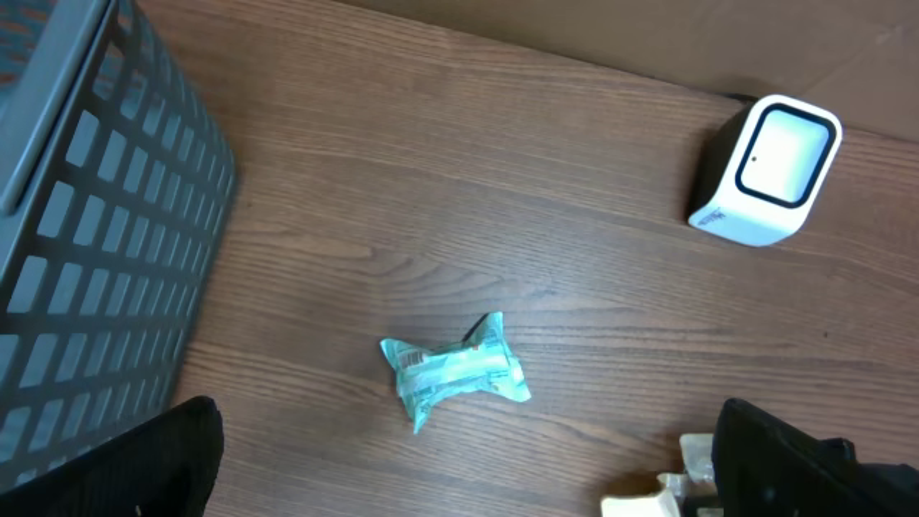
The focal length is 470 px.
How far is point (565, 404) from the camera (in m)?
0.452
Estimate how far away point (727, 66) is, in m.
0.472
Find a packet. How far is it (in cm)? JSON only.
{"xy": [453, 369], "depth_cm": 40.3}
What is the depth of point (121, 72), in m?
0.244
